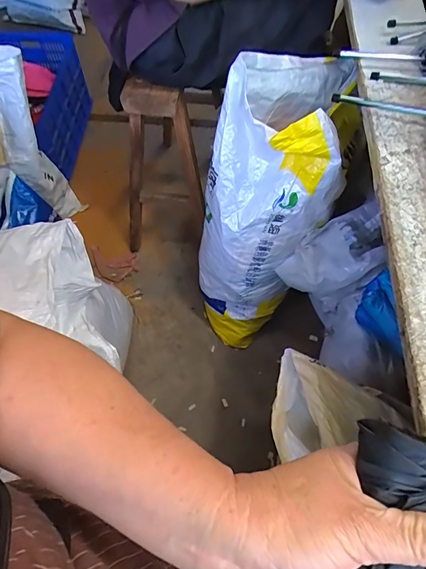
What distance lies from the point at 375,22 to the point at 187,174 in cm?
61.6

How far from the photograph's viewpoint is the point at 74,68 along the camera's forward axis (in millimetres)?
1840

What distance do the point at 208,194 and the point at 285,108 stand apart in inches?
10.53

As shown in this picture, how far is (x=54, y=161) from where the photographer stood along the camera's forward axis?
1.58 meters

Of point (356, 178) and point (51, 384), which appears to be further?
point (356, 178)

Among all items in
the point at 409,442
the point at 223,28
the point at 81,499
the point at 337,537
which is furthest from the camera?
the point at 223,28

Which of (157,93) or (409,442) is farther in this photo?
(157,93)

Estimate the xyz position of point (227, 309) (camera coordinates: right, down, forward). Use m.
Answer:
(0.045, 0.075, 1.175)

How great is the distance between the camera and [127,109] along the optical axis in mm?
978

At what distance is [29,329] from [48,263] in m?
0.61

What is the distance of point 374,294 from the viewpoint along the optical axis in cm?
86.4

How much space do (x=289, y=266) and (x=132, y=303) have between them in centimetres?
64.1

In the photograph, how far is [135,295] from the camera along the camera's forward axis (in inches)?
56.00

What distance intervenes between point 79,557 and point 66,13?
286.8 cm

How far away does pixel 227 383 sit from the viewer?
4.228 feet

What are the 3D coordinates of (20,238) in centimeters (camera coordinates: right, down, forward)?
(-42.1, -10.1, 83.7)

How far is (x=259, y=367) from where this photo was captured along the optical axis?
4.138 ft

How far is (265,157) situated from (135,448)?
76.6cm

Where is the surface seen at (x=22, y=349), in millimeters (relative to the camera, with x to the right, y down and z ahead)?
(-122, 42, 245)

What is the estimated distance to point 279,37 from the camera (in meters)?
0.97

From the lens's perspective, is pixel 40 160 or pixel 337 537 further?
pixel 40 160

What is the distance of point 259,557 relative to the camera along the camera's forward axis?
176 mm

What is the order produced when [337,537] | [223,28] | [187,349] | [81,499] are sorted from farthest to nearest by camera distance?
[187,349], [223,28], [81,499], [337,537]
